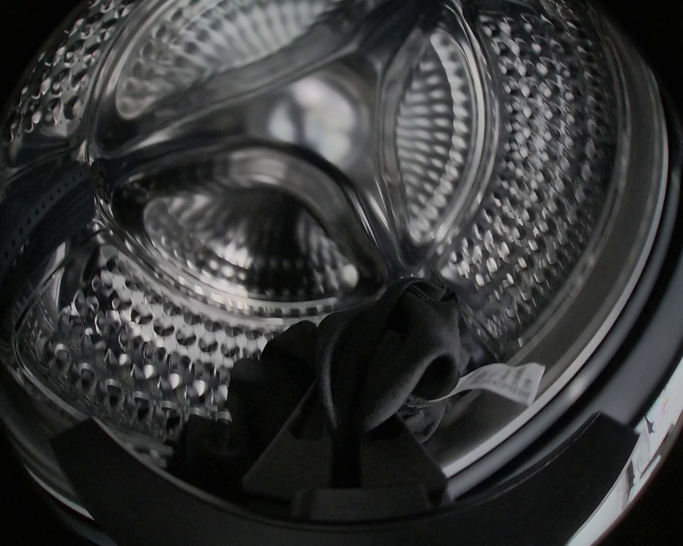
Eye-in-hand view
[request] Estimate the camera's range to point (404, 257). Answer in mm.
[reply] Approx. 270 millimeters.
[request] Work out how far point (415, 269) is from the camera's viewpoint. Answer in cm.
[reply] Approx. 29.0 centimeters.
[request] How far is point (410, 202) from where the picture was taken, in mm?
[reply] Approx. 222 millimeters.
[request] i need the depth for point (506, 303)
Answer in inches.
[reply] Approx. 8.4 inches.
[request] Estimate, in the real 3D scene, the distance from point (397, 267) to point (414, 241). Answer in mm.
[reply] Approx. 48 millimeters.
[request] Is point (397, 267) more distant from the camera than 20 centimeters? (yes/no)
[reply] Yes.
